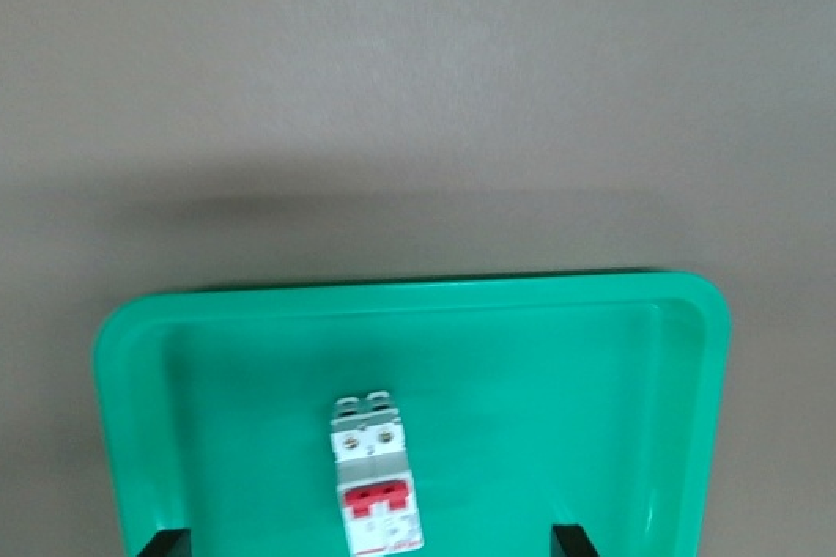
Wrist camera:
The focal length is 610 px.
With respect to the tray at (142,343), is the breaker on the right or the left as seen in the photo? Return JSON.

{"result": "right"}

To be placed on the breaker, does the tray at (142,343) have to go down or up in the frame? Return JSON.

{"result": "down"}

Does a forward move of 0.1 meters take the gripper's fingertips past the tray at (142,343)? Return JSON.

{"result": false}

